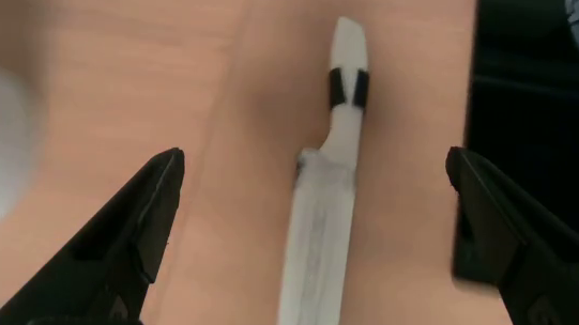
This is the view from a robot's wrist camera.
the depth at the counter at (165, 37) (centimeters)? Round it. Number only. 33
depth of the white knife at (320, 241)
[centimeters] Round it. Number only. 25
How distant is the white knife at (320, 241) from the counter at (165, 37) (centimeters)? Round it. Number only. 23
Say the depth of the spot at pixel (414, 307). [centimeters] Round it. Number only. 25
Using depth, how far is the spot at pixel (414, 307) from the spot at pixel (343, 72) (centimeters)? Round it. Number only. 19
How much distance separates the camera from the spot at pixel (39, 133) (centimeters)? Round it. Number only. 30
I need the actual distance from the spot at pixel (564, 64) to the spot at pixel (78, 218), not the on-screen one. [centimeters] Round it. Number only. 42
